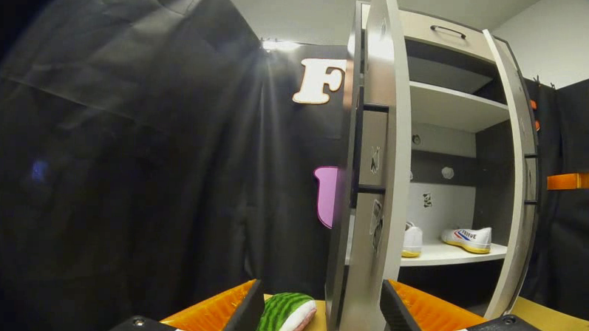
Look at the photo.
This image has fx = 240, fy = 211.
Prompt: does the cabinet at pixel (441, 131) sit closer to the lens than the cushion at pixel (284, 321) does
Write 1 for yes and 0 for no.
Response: 0

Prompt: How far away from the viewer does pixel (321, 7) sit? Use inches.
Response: 48.8

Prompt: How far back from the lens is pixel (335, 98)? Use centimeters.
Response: 110.2

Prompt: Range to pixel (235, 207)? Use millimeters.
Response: 1029

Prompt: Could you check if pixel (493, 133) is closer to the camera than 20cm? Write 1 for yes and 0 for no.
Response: 0

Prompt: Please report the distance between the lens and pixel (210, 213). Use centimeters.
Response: 87.8

